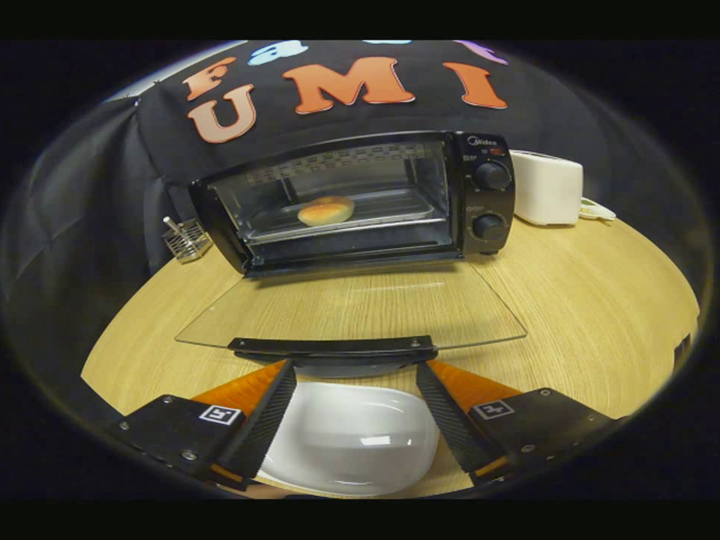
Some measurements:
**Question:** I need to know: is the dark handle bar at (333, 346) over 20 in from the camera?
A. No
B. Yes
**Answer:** A

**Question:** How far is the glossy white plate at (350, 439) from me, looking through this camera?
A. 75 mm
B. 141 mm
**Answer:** B

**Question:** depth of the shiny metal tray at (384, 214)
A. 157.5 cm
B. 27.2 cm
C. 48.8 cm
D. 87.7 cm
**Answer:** B

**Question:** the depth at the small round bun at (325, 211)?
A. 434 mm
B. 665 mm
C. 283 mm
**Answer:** C

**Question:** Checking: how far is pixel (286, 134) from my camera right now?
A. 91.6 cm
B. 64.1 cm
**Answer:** B

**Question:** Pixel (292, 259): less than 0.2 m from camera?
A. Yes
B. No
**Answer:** B

